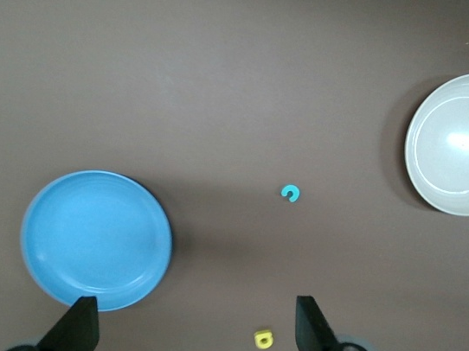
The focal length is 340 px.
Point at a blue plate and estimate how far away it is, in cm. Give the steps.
Position in the image: (96, 237)
Endpoints: (23, 225), (170, 254)
Size in the image = sqrt((170 - 23)**2 + (254 - 225)**2) = 150 px
True size ~ 19.9 cm
Distance from the camera = focal length * true size / size in the image = 340 * 19.9 / 150 = 45.1 cm
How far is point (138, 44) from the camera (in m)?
0.44
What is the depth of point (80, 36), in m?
0.44
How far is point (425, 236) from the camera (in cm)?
50.0
